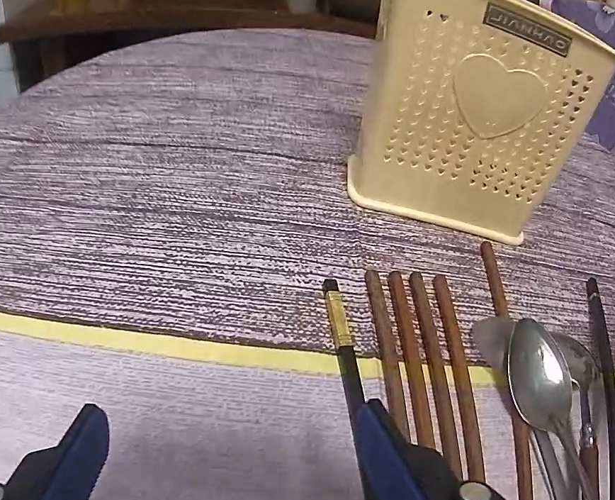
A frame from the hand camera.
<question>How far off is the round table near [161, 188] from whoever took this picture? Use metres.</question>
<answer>0.262</answer>
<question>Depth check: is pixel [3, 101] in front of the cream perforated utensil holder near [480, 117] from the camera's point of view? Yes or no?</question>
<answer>no</answer>
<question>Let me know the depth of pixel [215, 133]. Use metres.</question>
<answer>0.321</answer>
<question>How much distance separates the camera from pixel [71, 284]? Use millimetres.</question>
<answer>197</answer>
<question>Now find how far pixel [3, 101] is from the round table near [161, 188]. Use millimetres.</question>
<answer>788</answer>
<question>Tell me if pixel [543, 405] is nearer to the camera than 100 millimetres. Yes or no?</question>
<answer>no</answer>
